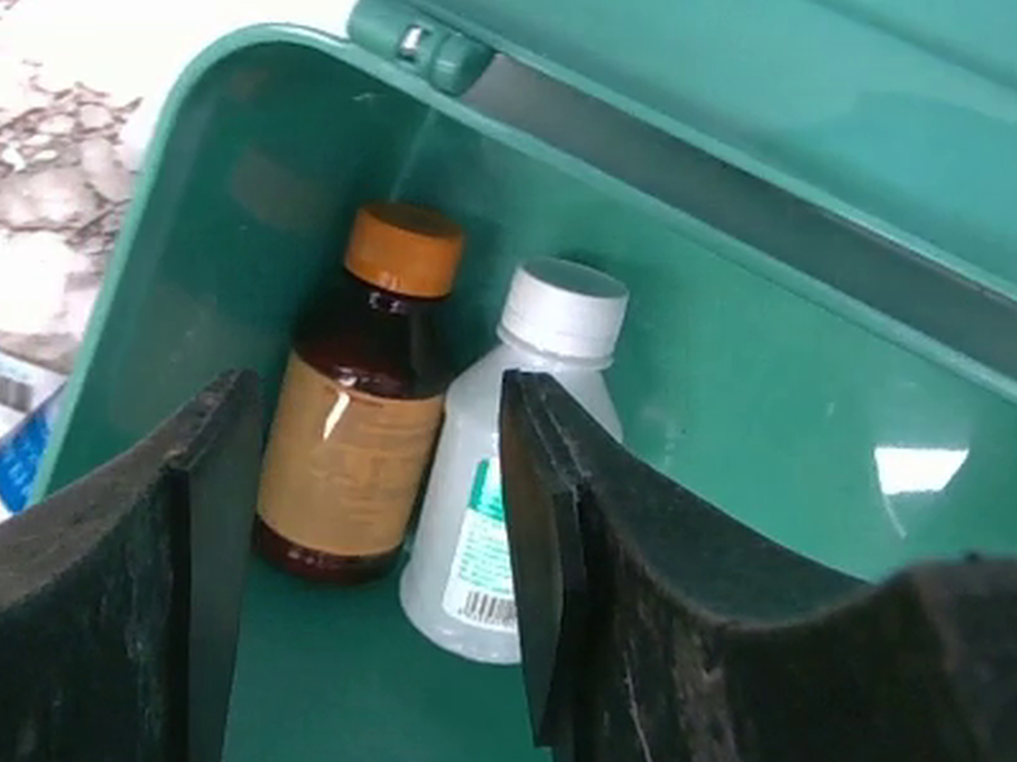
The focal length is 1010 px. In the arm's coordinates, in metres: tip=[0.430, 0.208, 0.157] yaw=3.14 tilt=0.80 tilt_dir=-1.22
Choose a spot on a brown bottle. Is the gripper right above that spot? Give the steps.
Brown bottle: pixel (365, 373)
Spot straight below the gripper: (531, 286)
Offset right in the picture ≈ -0.041 m
Offset up in the picture ≈ -0.023 m
Picture right, in the arm's axes = (cos(yaw), sin(yaw)) = (cos(3.14), sin(3.14)) = (-1.000, 0.002)
Picture up, in the arm's axes = (-sin(yaw), cos(yaw)) = (-0.002, -1.000)
Move = offset right · picture right + offset up · picture up = -0.041 · (-1.000, 0.002) + (-0.023) · (-0.002, -1.000) = (0.041, 0.023) m
Goal = tip + move = (0.430, 0.208) + (0.041, 0.023) = (0.471, 0.231) m
Length of the move = √(0.041² + 0.023²) = 0.047 m
Lined up (within 0.02 m)? 0.047 ≥ 0.02, so no
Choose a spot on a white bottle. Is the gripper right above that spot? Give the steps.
White bottle: pixel (564, 309)
Spot straight below the gripper: (531, 286)
Offset right in the picture ≈ 0.008 m
Offset up in the picture ≈ -0.005 m
Picture right, in the arm's axes = (cos(yaw), sin(yaw)) = (cos(3.14), sin(3.14)) = (-1.000, 0.002)
Picture up, in the arm's axes = (-sin(yaw), cos(yaw)) = (-0.002, -1.000)
Move = offset right · picture right + offset up · picture up = 0.008 · (-1.000, 0.002) + (-0.005) · (-0.002, -1.000) = (-0.008, 0.005) m
Goal = tip + move = (0.430, 0.208) + (-0.008, 0.005) = (0.422, 0.213) m
Length of the move = √((-0.008)² + 0.005²) = 0.009 m
Lined up (within 0.02 m)? 0.009 < 0.02, so yes
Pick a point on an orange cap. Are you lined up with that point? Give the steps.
Orange cap: pixel (406, 248)
Spot straight below the gripper: (531, 286)
Offset right in the picture ≈ -0.032 m
Offset up in the picture ≈ 0.009 m
Picture right, in the arm's axes = (cos(yaw), sin(yaw)) = (cos(3.14), sin(3.14)) = (-1.000, 0.002)
Picture up, in the arm's axes = (-sin(yaw), cos(yaw)) = (-0.002, -1.000)
Move = offset right · picture right + offset up · picture up = -0.032 · (-1.000, 0.002) + 0.009 · (-0.002, -1.000) = (0.032, -0.009) m
Goal = tip + move = (0.430, 0.208) + (0.032, -0.009) = (0.462, 0.199) m
Length of the move = √(0.032² + (-0.009)²) = 0.033 m
Lined up (within 0.02 m)? 0.033 ≥ 0.02, so no
